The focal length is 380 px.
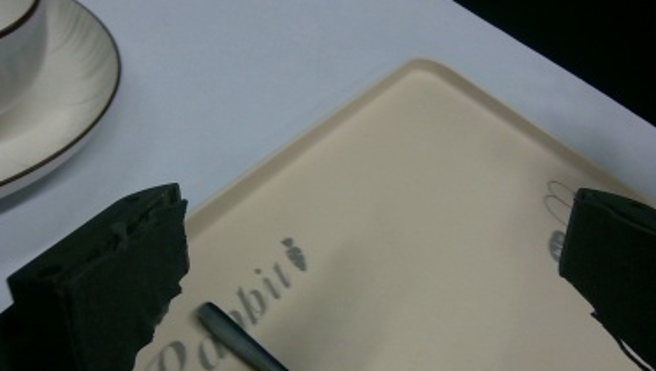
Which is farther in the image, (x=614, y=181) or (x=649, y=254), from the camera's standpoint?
(x=614, y=181)

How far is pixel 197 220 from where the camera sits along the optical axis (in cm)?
18.5

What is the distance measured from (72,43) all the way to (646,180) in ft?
1.613

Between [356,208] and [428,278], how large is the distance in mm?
58

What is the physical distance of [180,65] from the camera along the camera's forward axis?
0.871 ft

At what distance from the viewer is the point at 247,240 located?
0.636 ft

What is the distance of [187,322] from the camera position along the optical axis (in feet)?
0.529

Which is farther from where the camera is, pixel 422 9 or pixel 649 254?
pixel 422 9

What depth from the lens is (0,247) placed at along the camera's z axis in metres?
0.161

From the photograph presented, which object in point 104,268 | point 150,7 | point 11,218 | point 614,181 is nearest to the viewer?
point 104,268

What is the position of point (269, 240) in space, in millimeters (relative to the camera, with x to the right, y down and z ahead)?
(-30, 28, 198)

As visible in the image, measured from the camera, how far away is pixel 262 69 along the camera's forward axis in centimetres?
29.2

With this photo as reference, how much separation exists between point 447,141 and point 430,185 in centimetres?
5.7

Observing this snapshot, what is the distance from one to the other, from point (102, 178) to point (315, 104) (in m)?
0.149

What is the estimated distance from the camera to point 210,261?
0.181 metres

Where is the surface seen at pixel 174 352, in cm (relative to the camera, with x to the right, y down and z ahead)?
(-6.1, 6.7, 15.3)

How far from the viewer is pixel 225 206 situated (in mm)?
198

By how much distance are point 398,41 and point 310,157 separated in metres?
0.214

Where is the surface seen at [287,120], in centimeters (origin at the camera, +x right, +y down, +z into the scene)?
(-2.8, -4.5, 26.5)

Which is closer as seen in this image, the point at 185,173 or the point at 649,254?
the point at 649,254

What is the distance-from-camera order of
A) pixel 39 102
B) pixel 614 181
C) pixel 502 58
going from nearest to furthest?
pixel 39 102 < pixel 614 181 < pixel 502 58

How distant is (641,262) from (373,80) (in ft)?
0.929

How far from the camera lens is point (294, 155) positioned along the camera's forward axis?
23.6 cm
